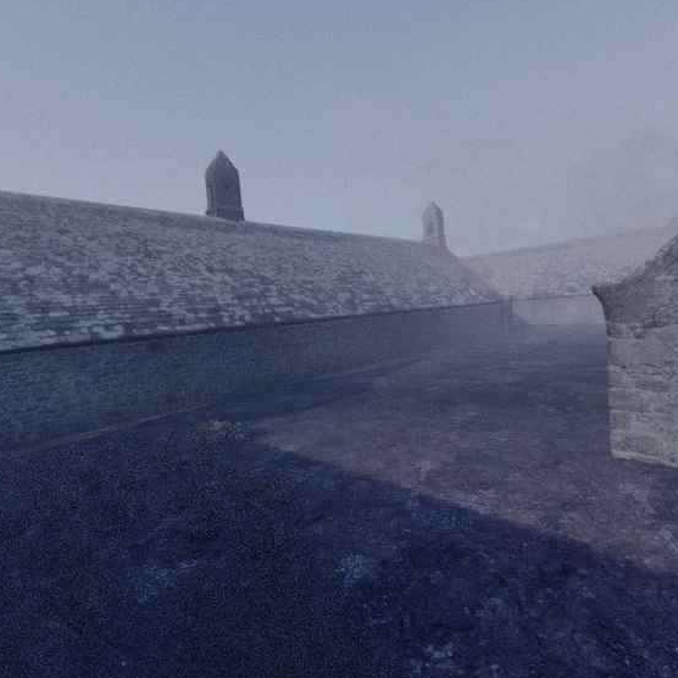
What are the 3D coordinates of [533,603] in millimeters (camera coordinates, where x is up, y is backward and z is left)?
(-2764, -4167, -2035)

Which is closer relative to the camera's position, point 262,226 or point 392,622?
point 392,622

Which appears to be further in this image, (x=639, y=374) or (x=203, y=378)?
(x=203, y=378)

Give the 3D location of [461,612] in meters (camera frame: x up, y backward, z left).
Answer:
(-2.83, -4.10, -1.26)

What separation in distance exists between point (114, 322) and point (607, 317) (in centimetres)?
1398

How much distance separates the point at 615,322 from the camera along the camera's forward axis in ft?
24.0

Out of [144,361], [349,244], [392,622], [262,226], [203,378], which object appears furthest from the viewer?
[349,244]

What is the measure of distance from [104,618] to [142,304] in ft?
40.3

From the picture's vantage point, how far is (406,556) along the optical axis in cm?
507

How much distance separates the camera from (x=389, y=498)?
21.7 ft

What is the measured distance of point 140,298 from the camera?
1463 cm

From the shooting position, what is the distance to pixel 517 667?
3.46m

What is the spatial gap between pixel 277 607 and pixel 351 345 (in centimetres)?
1737

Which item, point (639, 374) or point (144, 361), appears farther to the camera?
point (144, 361)

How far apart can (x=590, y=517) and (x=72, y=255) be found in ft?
57.2

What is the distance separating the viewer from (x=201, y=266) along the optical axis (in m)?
18.1

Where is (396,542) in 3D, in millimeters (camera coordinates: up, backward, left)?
(-2769, -5389, -785)

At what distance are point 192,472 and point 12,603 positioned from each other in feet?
12.8

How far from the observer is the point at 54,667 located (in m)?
3.36

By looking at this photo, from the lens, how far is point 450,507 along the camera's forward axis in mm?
6176

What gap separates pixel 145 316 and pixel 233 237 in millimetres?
9487

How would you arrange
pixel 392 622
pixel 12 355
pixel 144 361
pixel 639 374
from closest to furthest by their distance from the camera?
pixel 392 622, pixel 639 374, pixel 12 355, pixel 144 361

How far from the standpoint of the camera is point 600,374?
1495 centimetres
